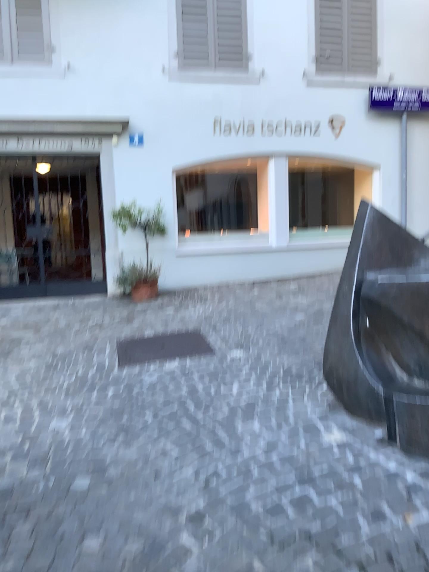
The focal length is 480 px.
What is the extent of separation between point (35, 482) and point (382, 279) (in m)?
1.97

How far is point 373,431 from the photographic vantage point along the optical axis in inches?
95.7

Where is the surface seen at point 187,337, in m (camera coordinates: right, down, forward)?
(-0.23, 0.51, 4.23)

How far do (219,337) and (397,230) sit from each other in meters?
2.09

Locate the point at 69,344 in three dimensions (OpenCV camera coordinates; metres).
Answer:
(-1.29, 0.58, 4.27)

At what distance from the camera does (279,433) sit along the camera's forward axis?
2.57 meters

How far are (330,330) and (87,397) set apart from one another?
1.74m

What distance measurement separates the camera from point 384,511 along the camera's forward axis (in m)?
1.83

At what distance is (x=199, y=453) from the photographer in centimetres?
245

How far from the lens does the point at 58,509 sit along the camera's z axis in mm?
2045

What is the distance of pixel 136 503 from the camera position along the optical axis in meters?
2.10

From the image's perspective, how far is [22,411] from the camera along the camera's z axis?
320 cm

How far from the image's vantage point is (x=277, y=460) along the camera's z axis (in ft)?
7.59

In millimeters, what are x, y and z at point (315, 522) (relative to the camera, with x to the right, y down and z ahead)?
(383, 919, 1804)

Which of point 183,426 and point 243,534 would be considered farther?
point 183,426

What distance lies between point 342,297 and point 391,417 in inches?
26.9

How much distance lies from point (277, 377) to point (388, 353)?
3.56 feet

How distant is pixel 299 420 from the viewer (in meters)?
2.67

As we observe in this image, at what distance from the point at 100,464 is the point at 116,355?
5.05 feet
